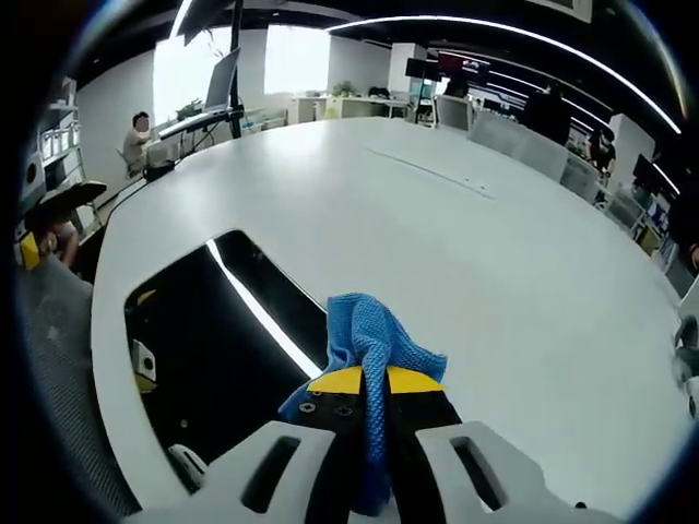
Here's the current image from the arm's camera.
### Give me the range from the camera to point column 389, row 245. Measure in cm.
22.1

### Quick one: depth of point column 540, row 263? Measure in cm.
22.4

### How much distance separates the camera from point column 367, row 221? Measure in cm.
25.0

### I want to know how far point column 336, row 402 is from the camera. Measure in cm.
7.6

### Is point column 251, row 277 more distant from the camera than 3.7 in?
yes

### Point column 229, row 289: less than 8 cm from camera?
no

